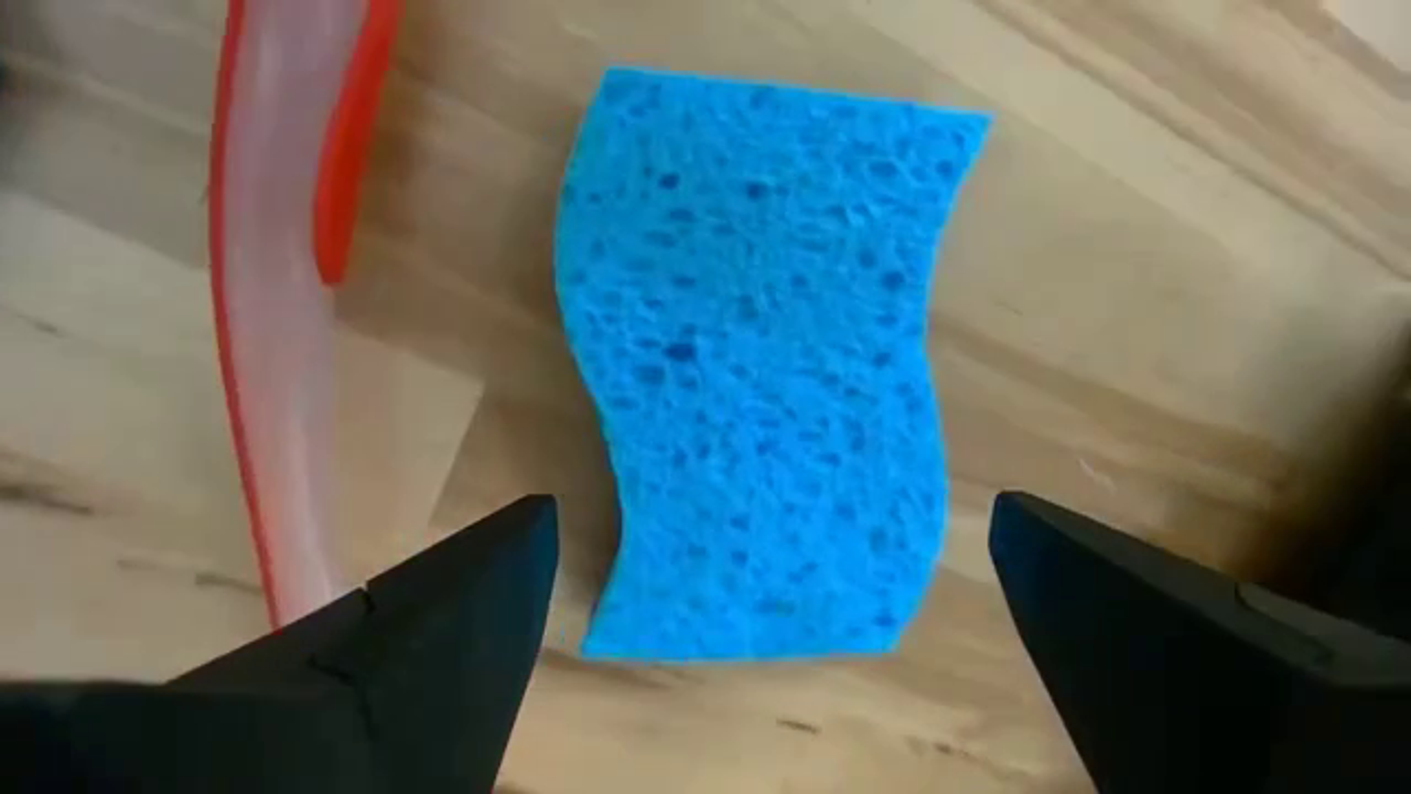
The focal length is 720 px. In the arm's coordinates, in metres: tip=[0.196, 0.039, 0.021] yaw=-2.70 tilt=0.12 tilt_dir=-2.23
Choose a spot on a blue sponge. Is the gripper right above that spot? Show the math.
Blue sponge: at (761, 365)
Spot straight below the gripper: (764, 457)
Gap right in the picture: about 0.000 m
Gap up in the picture: about 0.018 m
Picture right, in the arm's axes = (cos(yaw), sin(yaw)) = (cos(-2.70), sin(-2.70)) = (-0.904, -0.427)
Picture up, in the arm's axes = (-sin(yaw), cos(yaw)) = (0.427, -0.904)
Move = gap right * picture right + gap up * picture up = 0.000 * (-0.904, -0.427) + 0.018 * (0.427, -0.904) = (0.008, -0.016) m
Goal = tip + move = (0.196, 0.039) + (0.008, -0.016) = (0.204, 0.023) m
Distance to move = sqrt(0.008^2 + (-0.016)^2) = 0.018 m
Lined up (within 0.02 m)? 0.018 < 0.02, so yes
